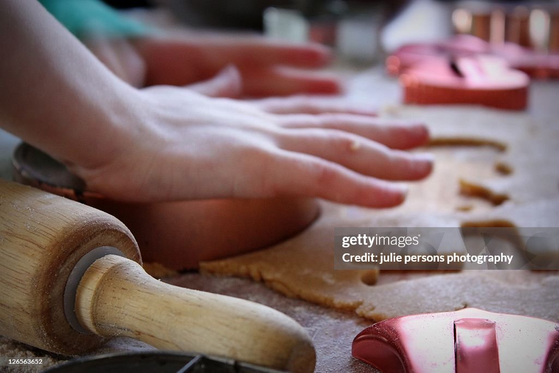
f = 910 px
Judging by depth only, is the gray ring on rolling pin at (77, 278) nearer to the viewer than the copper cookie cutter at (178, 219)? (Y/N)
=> Y
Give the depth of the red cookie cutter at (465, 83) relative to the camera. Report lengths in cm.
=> approx. 61.0 cm
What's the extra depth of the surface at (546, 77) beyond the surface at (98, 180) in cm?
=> approx. 37.3 cm
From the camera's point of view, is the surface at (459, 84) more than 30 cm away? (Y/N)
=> Y
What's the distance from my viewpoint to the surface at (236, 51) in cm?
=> approx. 55.5 cm
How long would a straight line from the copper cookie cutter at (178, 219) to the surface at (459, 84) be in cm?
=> approx. 30.2 cm
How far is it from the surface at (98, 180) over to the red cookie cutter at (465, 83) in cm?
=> approx. 32.6 cm
